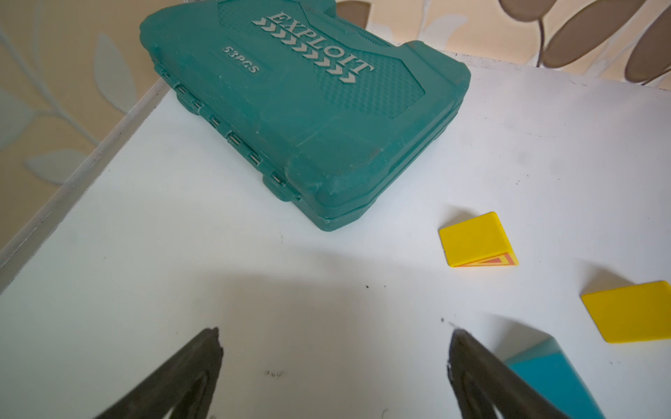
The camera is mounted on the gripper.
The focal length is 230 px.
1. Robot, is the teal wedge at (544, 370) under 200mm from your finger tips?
yes
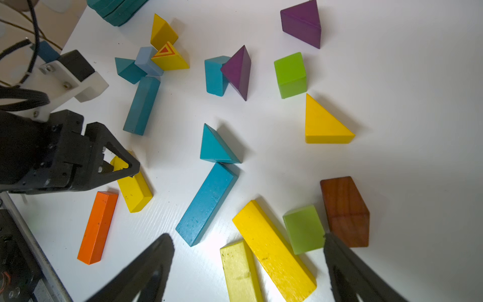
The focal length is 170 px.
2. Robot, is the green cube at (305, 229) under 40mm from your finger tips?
no
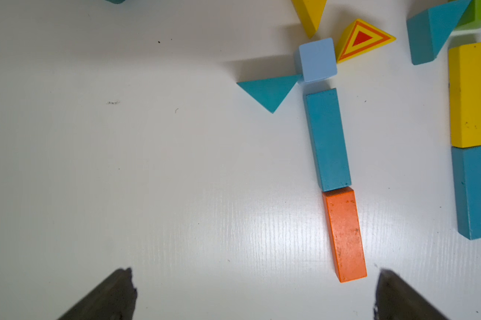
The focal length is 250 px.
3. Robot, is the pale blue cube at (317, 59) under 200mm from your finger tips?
yes
